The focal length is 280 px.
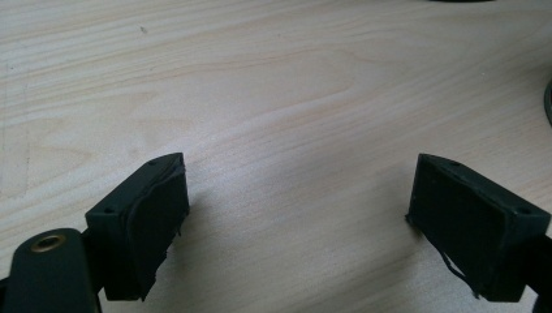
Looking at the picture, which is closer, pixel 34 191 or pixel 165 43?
pixel 34 191

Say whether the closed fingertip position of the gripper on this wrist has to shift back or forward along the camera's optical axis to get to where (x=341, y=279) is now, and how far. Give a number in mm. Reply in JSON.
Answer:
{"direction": "back", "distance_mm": 20}

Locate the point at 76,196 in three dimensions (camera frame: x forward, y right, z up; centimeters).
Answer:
(10.7, -7.6, -1.5)

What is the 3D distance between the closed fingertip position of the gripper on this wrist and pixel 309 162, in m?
0.006

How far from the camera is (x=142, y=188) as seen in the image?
67mm

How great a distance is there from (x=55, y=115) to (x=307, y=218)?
120mm

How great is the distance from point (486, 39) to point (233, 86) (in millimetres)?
135

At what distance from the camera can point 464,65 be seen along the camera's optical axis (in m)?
0.14

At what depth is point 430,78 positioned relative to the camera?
5.29 inches

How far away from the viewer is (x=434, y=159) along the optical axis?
0.08 m

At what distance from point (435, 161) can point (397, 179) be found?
0.03 m

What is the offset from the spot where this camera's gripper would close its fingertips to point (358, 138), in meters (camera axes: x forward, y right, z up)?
(0.005, 0.025, 0.015)

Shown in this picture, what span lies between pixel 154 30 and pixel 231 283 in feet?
0.44

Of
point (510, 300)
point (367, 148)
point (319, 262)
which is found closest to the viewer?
point (510, 300)

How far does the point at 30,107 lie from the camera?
0.13m

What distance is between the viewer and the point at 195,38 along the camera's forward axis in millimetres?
148

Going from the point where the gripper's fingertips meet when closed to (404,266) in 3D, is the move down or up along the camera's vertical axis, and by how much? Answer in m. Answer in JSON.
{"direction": "down", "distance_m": 0.030}

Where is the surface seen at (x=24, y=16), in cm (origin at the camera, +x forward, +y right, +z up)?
(15.7, -14.1, 7.8)

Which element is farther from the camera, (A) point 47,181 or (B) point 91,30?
(B) point 91,30

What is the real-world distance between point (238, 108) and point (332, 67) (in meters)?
0.05

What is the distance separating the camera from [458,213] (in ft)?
0.24

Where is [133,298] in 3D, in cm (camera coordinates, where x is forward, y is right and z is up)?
(6.4, -3.2, -3.2)

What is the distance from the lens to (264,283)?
0.09 m

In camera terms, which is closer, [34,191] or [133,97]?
[34,191]

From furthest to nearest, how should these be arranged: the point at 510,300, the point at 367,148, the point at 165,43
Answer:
1. the point at 165,43
2. the point at 367,148
3. the point at 510,300

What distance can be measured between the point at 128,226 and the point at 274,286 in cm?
5.3

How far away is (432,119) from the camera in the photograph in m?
0.12
